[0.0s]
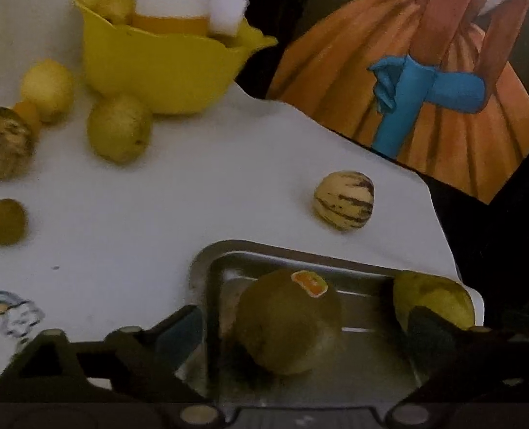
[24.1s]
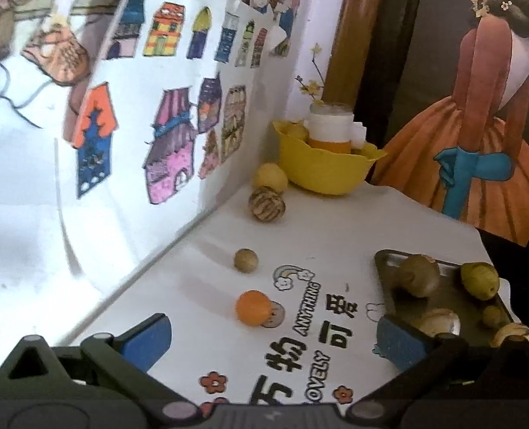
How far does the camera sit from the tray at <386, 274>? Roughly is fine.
39 centimetres
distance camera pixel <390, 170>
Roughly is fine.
89 centimetres
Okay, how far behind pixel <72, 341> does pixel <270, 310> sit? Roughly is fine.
7 centimetres
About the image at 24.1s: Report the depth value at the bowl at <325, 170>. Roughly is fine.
53 centimetres
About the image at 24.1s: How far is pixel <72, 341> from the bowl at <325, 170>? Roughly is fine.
45 centimetres
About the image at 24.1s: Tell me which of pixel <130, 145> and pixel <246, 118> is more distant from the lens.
pixel <246, 118>
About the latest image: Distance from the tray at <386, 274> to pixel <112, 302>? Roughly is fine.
33 centimetres
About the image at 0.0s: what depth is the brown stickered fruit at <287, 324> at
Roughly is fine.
16 centimetres
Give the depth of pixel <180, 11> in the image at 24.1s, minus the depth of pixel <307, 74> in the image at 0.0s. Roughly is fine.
-44 centimetres
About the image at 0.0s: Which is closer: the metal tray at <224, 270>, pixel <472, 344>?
pixel <472, 344>
